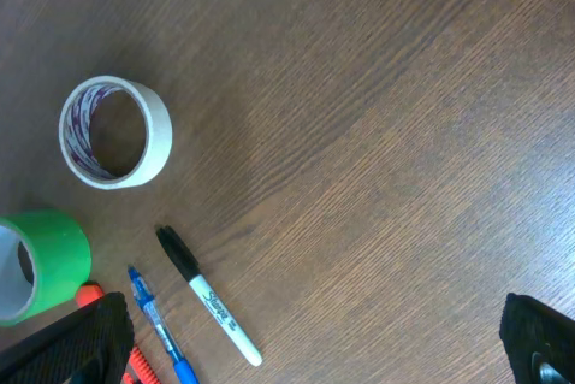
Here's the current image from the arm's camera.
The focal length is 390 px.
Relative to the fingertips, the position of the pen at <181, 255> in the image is higher.
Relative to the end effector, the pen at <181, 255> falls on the left.
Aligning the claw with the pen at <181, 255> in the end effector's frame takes 0.116 m to the left and 0.127 m down.
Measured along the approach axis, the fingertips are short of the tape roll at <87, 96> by 0.244 m.
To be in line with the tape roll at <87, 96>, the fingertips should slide 0.195 m to the left.
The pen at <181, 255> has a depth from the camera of 0.321 m.
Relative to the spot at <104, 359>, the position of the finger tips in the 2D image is higher.
